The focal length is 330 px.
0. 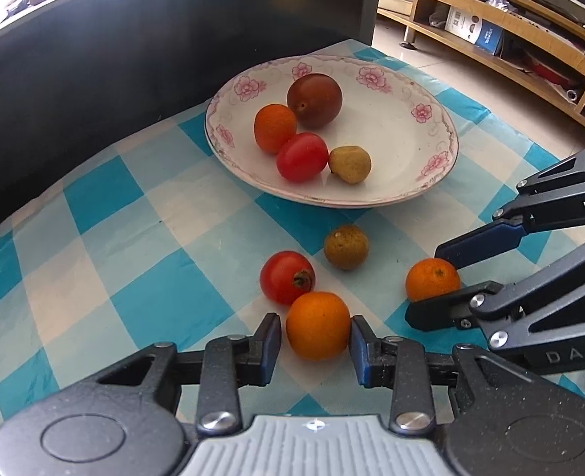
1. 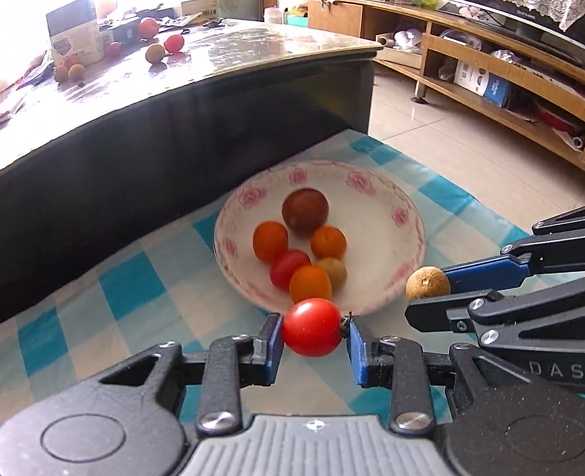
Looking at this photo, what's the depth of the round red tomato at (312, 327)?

The z-distance from the camera to the round red tomato at (312, 327) is 136 millimeters.

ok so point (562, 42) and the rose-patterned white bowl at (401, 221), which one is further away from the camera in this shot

Looking at point (562, 42) and the rose-patterned white bowl at (401, 221), the one further back is point (562, 42).

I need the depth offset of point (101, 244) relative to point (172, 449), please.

From the camera, point (101, 244) is more distant than point (172, 449) by 245 millimeters.

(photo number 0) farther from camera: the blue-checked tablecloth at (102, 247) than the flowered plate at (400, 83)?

no

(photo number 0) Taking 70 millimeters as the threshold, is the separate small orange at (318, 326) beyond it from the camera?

yes

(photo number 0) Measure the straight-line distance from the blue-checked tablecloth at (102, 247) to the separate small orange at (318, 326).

In the real scene, the blue-checked tablecloth at (102, 247) and the separate small orange at (318, 326) are separated by 149 millimeters, point to point.

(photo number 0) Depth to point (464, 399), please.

Seen from the camera, point (464, 399) lies at a depth of 69 millimeters.

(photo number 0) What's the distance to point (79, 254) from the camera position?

The distance from the camera to point (79, 254) comes out to 187 millimeters.

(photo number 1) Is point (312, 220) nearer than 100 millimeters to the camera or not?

no

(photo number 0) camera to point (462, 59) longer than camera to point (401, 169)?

yes

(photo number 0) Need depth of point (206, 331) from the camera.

Point (206, 331) appears at a camera distance of 165 millimeters.

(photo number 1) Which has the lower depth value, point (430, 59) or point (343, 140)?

In the depth comparison of point (430, 59) and point (343, 140), the closer one is point (343, 140).

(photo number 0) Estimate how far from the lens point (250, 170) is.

The camera sees point (250, 170) at a depth of 207 millimeters.

